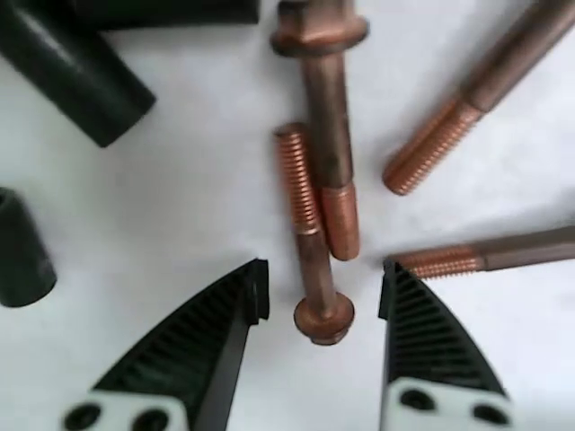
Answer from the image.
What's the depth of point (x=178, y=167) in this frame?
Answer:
Close to 0.116 m.
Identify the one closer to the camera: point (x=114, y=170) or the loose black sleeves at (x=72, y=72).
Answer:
The loose black sleeves at (x=72, y=72), I think.
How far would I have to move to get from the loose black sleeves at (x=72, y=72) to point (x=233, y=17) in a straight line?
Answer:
The distance is about 0.037 m.
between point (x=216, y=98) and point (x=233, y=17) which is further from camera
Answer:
Point (x=216, y=98) is farther.
